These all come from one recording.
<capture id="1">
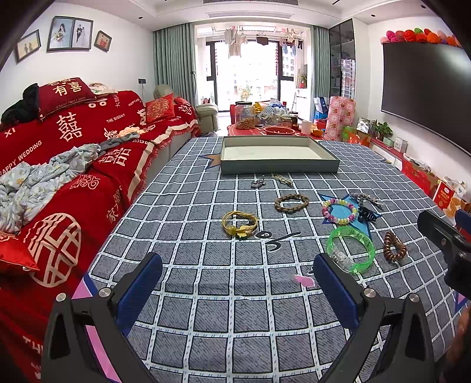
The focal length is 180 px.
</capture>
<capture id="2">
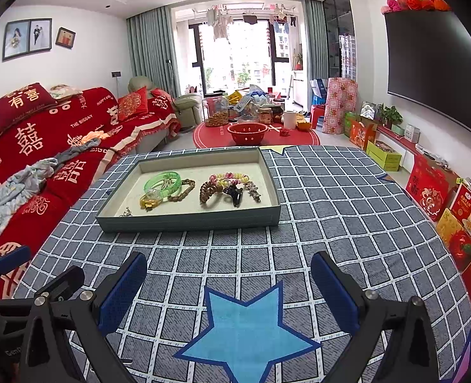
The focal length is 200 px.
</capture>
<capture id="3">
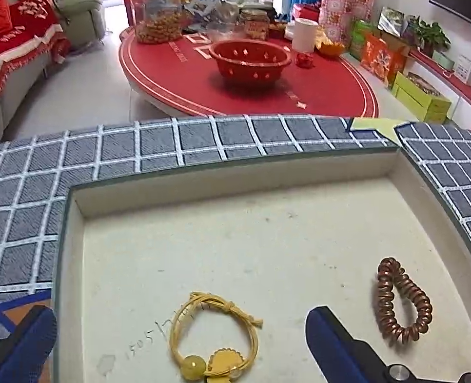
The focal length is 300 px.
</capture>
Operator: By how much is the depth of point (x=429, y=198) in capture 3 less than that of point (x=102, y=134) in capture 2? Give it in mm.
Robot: 1020 mm
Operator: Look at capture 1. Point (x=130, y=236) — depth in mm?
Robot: 250 mm
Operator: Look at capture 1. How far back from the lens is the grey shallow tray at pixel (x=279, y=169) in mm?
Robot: 401 mm
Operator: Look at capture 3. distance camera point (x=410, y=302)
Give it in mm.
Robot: 184 mm
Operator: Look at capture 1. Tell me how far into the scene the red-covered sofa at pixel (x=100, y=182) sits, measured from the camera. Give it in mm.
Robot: 701 mm
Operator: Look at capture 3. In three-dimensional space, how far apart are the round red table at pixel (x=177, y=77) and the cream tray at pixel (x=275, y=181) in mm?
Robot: 531 mm
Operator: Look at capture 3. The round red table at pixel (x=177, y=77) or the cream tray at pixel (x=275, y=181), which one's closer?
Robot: the cream tray
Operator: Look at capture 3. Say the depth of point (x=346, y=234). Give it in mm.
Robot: 222 mm
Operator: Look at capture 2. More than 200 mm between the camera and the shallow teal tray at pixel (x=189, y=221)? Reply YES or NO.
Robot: YES
